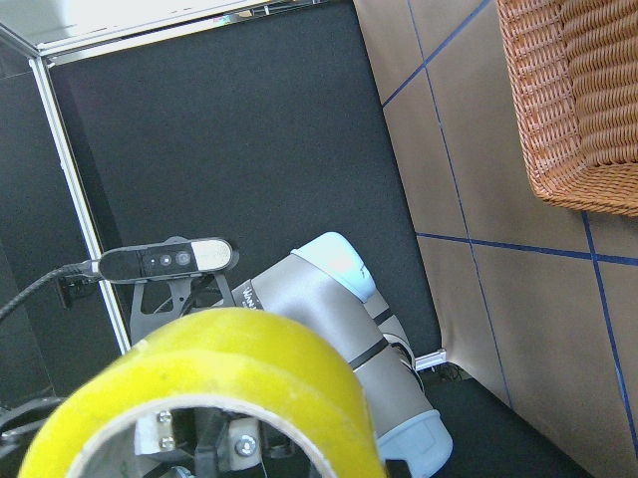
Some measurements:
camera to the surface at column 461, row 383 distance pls 122.6cm.
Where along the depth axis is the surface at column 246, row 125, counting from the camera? 138.9cm.
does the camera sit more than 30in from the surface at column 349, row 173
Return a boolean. True
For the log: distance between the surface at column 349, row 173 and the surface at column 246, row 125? 34.2cm.
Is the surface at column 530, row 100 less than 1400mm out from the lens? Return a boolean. True
